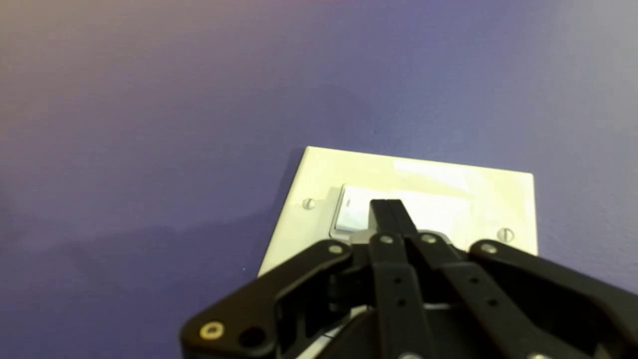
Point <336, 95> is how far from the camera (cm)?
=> 26 cm
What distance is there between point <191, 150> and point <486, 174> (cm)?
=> 19 cm
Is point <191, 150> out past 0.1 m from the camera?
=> yes
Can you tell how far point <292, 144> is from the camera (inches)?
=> 9 in
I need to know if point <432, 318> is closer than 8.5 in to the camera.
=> yes
